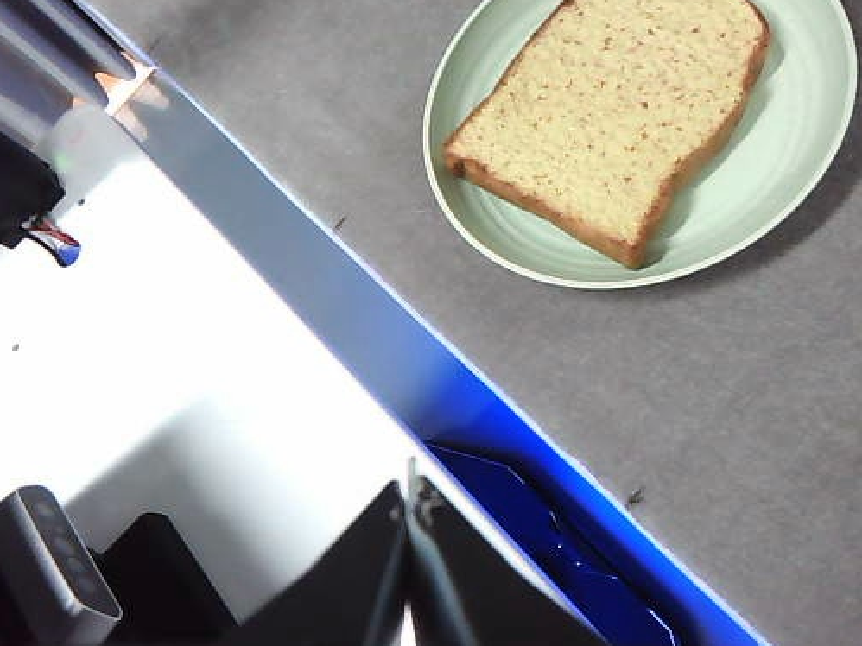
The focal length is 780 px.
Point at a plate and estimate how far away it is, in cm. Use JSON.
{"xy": [812, 128], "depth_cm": 35.0}
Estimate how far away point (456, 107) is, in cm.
43.6
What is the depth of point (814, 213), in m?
0.343
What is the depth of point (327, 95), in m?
0.472
